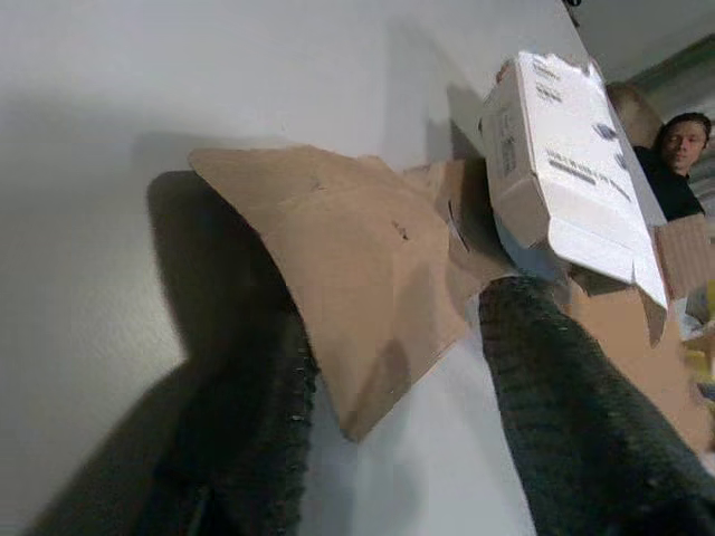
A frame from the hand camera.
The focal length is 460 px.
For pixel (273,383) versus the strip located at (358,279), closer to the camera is pixel (273,383).
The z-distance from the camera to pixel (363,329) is 10cm.
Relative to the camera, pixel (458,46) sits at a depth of 25cm.
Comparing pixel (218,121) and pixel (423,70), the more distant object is pixel (423,70).
